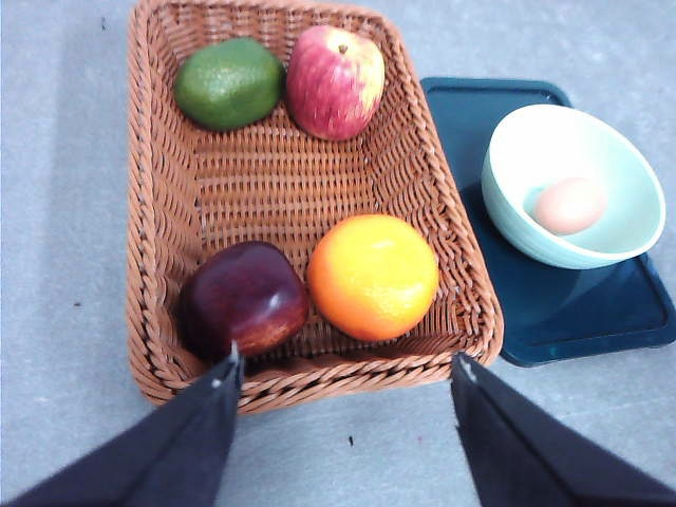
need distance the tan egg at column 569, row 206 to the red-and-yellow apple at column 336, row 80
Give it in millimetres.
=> 210
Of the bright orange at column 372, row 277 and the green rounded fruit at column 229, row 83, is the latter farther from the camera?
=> Yes.
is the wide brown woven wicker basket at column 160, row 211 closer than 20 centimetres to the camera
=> No.
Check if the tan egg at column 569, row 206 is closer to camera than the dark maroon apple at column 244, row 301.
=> No.
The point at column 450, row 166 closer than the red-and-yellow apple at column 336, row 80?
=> No.
